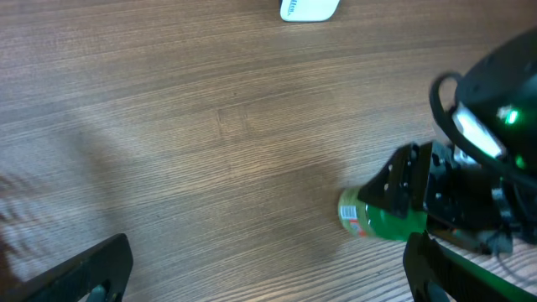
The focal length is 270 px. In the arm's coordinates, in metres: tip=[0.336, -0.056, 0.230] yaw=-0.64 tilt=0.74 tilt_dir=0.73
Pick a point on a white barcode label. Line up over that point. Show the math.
White barcode label: pixel (347, 210)
Going straight down, the gripper lands at: (230, 232)
Offset right in the picture: about 0.139 m
Offset up in the picture: about 0.028 m
Picture right, in the arm's axes = (cos(yaw), sin(yaw)) = (cos(-0.64), sin(-0.64)) = (0.802, -0.597)
Picture up, in the arm's axes = (-sin(yaw), cos(yaw)) = (0.597, 0.802)
Move = offset right * picture right + offset up * picture up = 0.139 * (0.802, -0.597) + 0.028 * (0.597, 0.802) = (0.128, -0.061) m
Goal = tip + move = (0.336, -0.056) + (0.128, -0.061) = (0.464, -0.117) m
Length of the move = sqrt(0.128^2 + (-0.061)^2) = 0.142 m
Lined up already (within 0.02 m)? 0.142 >= 0.02, so no
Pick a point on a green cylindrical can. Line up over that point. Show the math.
Green cylindrical can: pixel (366, 221)
Going straight down, the gripper lands at: (230, 232)
Offset right in the picture: about 0.143 m
Offset up in the picture: about 0.013 m
Picture right, in the arm's axes = (cos(yaw), sin(yaw)) = (cos(-0.64), sin(-0.64)) = (0.802, -0.597)
Picture up, in the arm's axes = (-sin(yaw), cos(yaw)) = (0.597, 0.802)
Move = offset right * picture right + offset up * picture up = 0.143 * (0.802, -0.597) + 0.013 * (0.597, 0.802) = (0.122, -0.075) m
Goal = tip + move = (0.336, -0.056) + (0.122, -0.075) = (0.458, -0.131) m
Length of the move = sqrt(0.122^2 + (-0.075)^2) = 0.143 m
Lined up already (within 0.02 m)? 0.143 >= 0.02, so no
